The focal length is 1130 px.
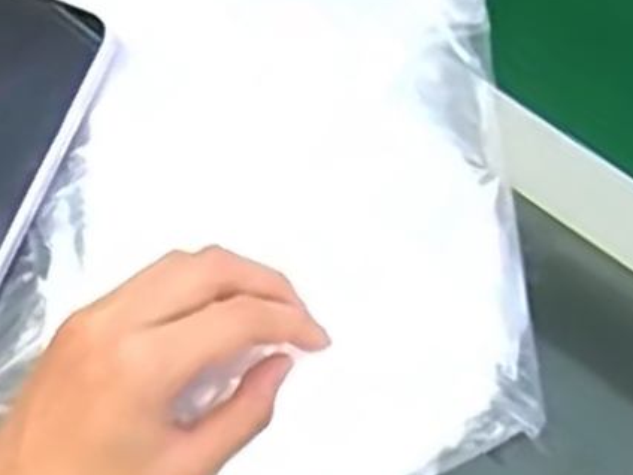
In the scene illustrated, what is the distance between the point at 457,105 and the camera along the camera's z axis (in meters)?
0.451

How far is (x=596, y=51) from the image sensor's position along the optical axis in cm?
56.3

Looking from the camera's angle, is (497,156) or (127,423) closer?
(127,423)

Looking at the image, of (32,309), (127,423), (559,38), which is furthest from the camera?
(559,38)

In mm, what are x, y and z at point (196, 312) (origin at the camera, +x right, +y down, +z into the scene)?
(-40, 25, 377)

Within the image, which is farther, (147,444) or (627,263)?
(627,263)

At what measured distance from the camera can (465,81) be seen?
455 millimetres

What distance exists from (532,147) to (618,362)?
8.9 centimetres

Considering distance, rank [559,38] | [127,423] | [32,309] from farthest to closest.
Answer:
[559,38] → [32,309] → [127,423]

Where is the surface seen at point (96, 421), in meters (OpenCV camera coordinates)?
(-0.071, 0.059, 0.360)

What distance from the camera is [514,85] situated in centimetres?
57.0

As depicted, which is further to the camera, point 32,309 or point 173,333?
point 32,309

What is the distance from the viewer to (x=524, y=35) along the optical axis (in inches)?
22.13

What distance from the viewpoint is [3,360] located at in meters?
0.425

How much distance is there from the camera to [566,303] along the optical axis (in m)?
0.440

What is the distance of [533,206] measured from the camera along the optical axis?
0.447 meters

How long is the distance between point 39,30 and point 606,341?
0.252 m

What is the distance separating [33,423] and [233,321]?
0.076 m

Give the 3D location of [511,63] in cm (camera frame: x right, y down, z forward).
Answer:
(9.5, -8.6, 56.5)

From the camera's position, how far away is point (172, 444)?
1.237 ft

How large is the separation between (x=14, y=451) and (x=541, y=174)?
0.742 ft

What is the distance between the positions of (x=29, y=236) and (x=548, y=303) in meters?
0.202

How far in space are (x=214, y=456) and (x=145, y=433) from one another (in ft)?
0.099
